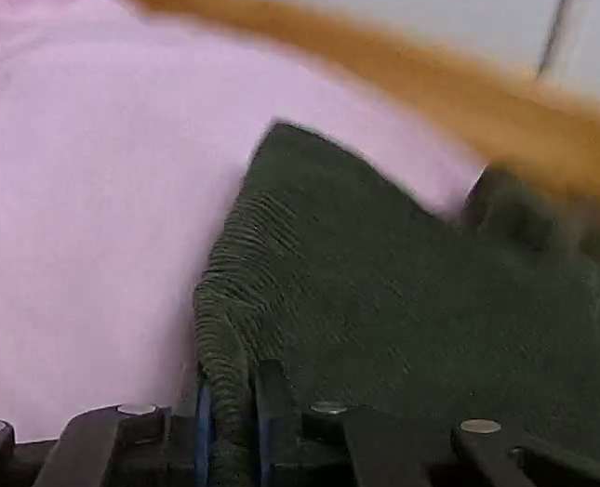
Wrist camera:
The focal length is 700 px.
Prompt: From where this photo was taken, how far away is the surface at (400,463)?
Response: The camera is 3.5 inches from the surface at (400,463).

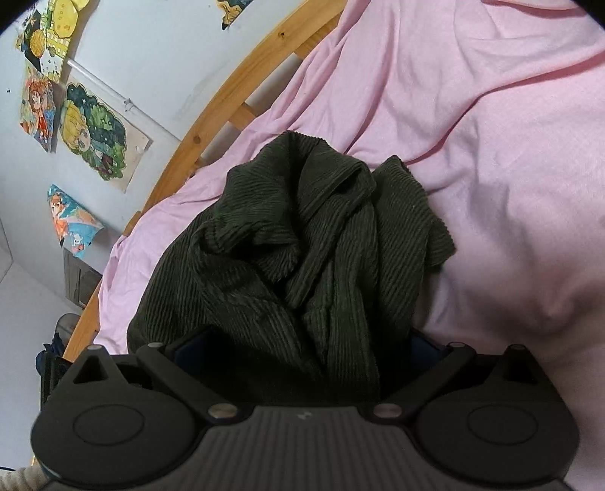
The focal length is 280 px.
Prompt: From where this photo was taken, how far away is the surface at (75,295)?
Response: The camera is 62.6 inches from the surface at (75,295).

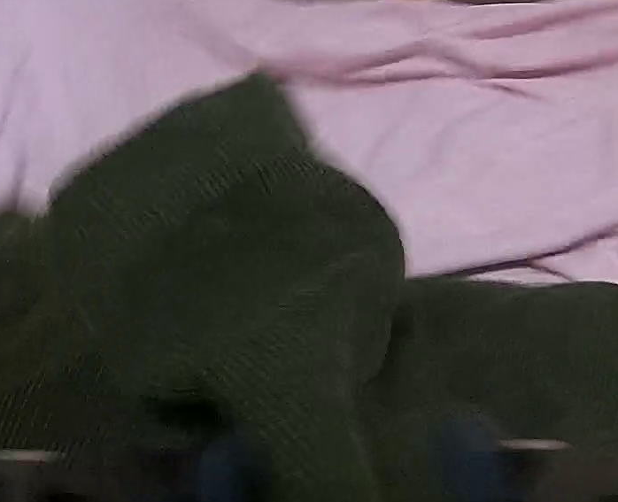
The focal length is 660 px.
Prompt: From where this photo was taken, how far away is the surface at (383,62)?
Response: The camera is 19.7 inches from the surface at (383,62).

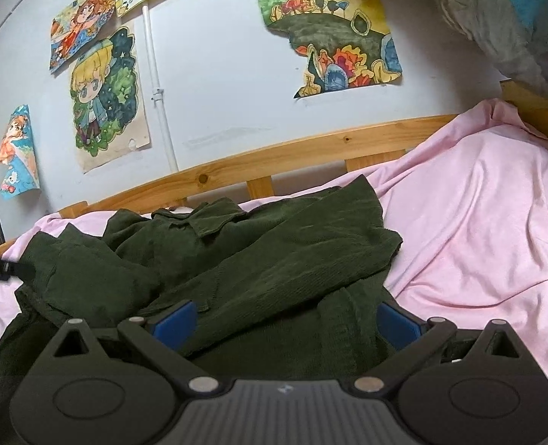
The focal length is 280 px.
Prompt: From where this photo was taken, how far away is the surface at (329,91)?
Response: The camera is 21.2 inches from the surface at (329,91).

